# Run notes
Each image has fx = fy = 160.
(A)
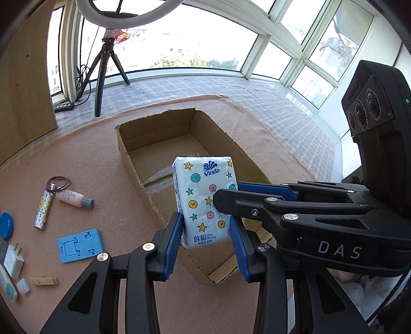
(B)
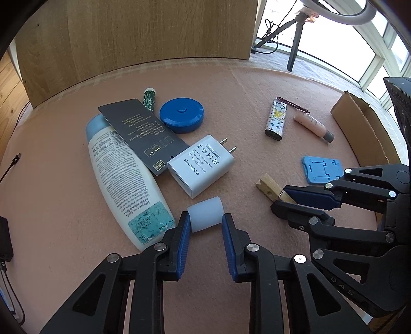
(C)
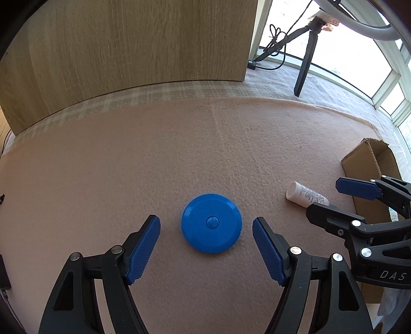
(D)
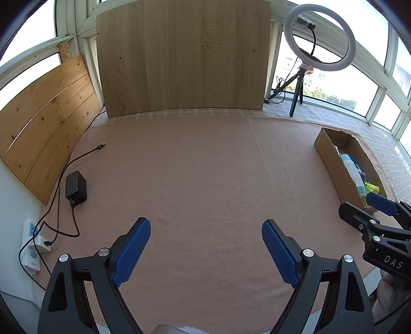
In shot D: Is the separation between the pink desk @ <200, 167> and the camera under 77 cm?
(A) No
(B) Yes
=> B
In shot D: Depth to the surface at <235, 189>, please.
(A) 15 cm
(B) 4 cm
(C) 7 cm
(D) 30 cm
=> D
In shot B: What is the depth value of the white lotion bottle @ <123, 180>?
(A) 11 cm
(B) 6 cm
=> A
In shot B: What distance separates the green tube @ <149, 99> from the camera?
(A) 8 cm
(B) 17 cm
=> B
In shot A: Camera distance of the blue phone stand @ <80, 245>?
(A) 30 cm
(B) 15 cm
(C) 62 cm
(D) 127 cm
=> B
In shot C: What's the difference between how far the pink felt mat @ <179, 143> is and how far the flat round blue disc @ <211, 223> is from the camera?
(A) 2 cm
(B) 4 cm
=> B
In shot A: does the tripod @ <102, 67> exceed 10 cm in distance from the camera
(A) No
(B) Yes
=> B
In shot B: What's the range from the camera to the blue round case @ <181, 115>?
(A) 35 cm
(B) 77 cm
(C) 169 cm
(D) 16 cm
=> D
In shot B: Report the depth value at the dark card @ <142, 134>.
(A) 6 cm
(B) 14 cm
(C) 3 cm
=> B
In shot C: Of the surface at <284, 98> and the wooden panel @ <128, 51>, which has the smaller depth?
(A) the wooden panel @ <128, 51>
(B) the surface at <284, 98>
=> A
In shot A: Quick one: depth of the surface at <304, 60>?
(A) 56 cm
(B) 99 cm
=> B
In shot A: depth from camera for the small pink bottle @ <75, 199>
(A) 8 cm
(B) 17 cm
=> B
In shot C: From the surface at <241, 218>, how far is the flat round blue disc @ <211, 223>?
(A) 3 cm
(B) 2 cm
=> A
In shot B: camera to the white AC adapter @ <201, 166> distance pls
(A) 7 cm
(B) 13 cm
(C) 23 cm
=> B
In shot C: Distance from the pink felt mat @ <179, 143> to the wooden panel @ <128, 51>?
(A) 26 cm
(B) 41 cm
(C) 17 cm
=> C
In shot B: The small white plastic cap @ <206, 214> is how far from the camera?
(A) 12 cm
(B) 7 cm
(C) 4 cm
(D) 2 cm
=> A
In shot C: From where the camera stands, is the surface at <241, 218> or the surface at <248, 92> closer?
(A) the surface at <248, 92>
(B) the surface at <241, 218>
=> B
